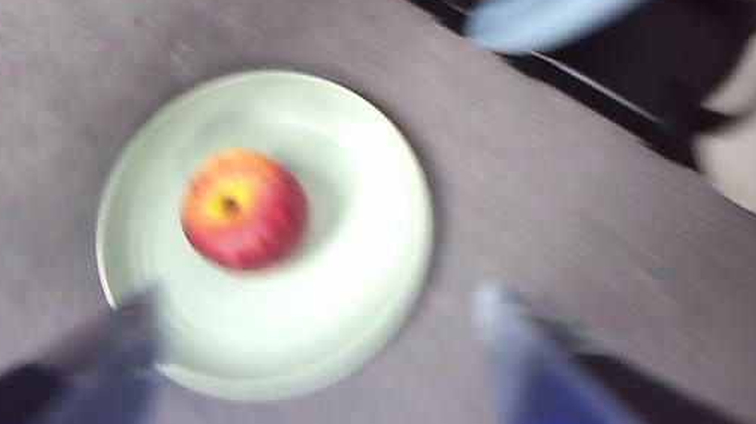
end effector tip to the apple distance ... 234 mm
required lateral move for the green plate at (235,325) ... Left
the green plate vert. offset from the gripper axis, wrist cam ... Down by 164 mm
